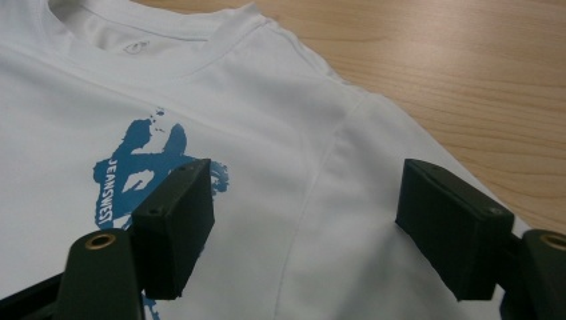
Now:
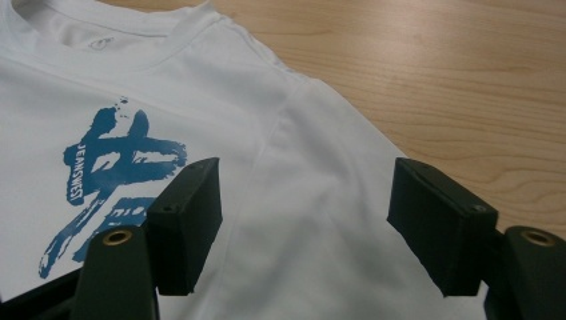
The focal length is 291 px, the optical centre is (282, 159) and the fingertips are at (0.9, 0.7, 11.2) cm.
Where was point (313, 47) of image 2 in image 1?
[368, 56]
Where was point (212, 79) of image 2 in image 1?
[258, 90]
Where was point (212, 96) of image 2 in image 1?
[258, 110]
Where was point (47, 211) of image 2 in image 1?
[73, 234]
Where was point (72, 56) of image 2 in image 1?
[106, 60]
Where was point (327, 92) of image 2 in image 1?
[392, 110]
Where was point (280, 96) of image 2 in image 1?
[337, 113]
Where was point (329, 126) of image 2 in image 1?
[393, 150]
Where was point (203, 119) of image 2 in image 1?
[247, 136]
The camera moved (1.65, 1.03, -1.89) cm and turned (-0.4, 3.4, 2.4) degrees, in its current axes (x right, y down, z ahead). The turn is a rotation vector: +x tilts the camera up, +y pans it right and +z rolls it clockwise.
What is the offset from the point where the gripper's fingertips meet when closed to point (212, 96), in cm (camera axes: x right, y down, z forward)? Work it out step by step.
Same point in image 1: (258, 110)
Lens distortion: small
Corrected for the turn = (258, 110) rotated by (0.4, -3.4, -2.4) degrees = (238, 109)
Disparity in x = 238 - 212 = 26 px
Pixels from centre = 238 - 282 = -44 px
Depth = (focal length * move right - pixels from centre * move ahead) / disparity = (291 * 1.65 - (-44) * (-1.89)) / 26 = (480.15 - 83.16) / 26 = 396.99 / 26 = 15.3 cm
Right of the camera = (x - centre x) * depth / focal length = (212 - 282) * 15.3 / 291 = -3.7 cm
Down from the camera = (y - centre y) * depth / focal length = (96 - 159) * 15.3 / 291 = -3.3 cm
From the fingertips = (right, down, depth) - fingertips = (-3.7, -3.3, 15.3) - (0.9, 0.7, 11.2) = (-4.6, -4.0, 4.1) cm
Between the fingers? no
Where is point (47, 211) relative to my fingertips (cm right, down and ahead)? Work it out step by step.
Same point in image 1: (73, 234)
Lens distortion: small
Corrected for the turn = (73, 234) rotated by (0.4, -3.4, -2.4) degrees = (50, 245)
Disparity in y = 245 - 211 = 34 px
Pixels from centre = 245 - 159 = 86 px
Depth = (focal length * move down - pixels from centre * move ahead) / disparity = (291 * 1.03 - 86 * (-1.89)) / 34 = (299.73 - (-162.54)) / 34 = 462.27 / 34 = 13.6 cm
Right of the camera = (x - centre x) * depth / focal length = (47 - 282) * 13.6 / 291 = -11.0 cm
Down from the camera = (y - centre y) * depth / focal length = (211 - 159) * 13.6 / 291 = 2.4 cm
From the fingertips = (right, down, depth) - fingertips = (-11.0, 2.4, 13.6) - (0.9, 0.7, 11.2) = (-11.9, 1.7, 2.4) cm
Between the fingers? no
